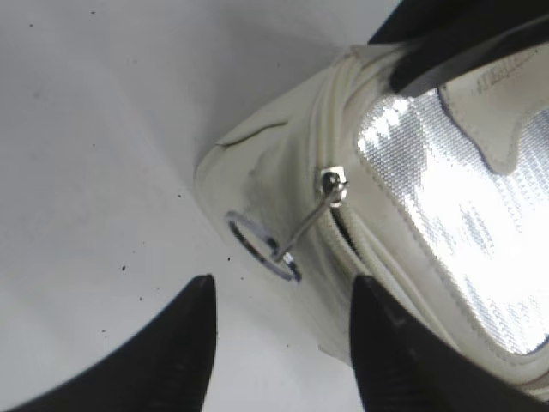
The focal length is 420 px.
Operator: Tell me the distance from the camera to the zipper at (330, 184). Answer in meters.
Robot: 0.121 m
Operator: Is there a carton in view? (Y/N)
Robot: N
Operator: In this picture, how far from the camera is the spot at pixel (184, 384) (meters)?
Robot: 0.086 m
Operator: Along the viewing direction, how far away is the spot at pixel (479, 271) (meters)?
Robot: 0.147 m
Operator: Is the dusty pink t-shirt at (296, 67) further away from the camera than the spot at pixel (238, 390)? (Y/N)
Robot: I can't find the dusty pink t-shirt in this picture.
